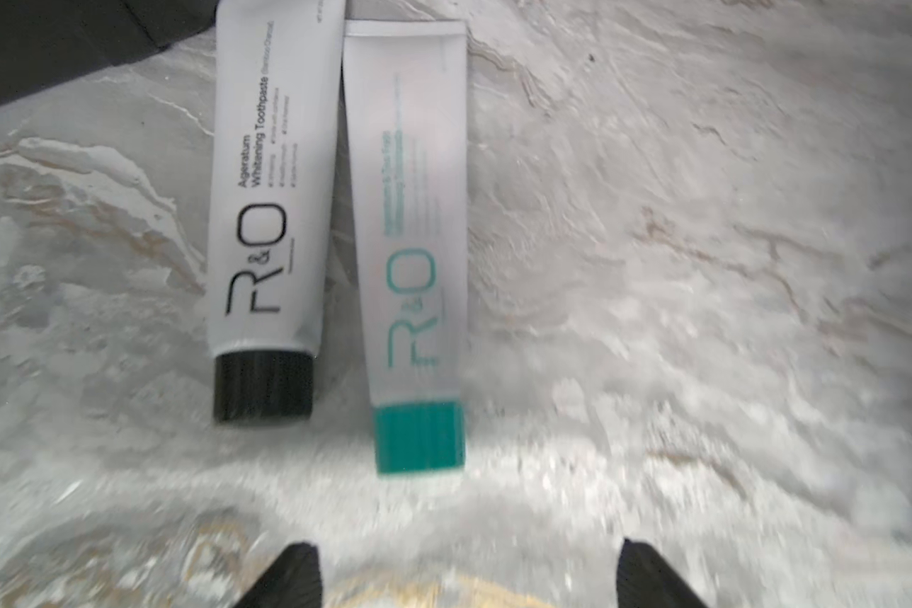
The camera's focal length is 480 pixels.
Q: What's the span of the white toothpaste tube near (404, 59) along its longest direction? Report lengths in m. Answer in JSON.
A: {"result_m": 0.162}
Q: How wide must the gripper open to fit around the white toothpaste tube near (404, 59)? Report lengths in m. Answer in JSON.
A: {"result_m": 0.036}
